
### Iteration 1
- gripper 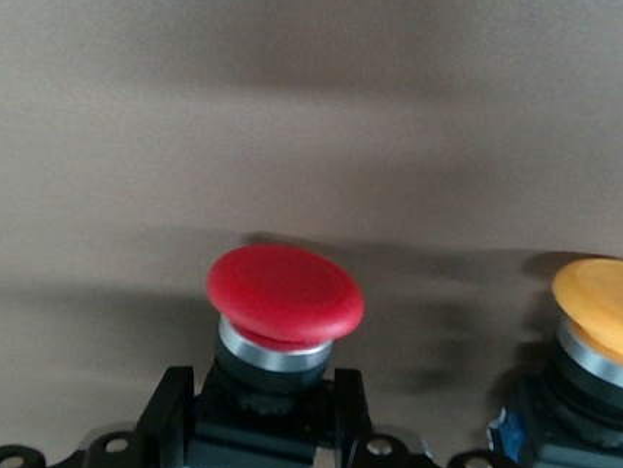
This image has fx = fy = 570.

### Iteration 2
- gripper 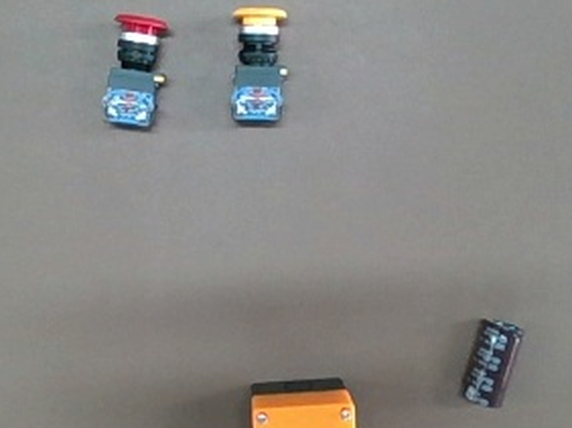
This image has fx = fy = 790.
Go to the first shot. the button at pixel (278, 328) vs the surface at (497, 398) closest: the button at pixel (278, 328)
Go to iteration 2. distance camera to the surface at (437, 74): 59.5 cm
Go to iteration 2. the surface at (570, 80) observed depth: 60.2 cm
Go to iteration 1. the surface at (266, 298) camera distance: 13.7 cm
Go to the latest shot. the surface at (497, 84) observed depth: 59.9 cm
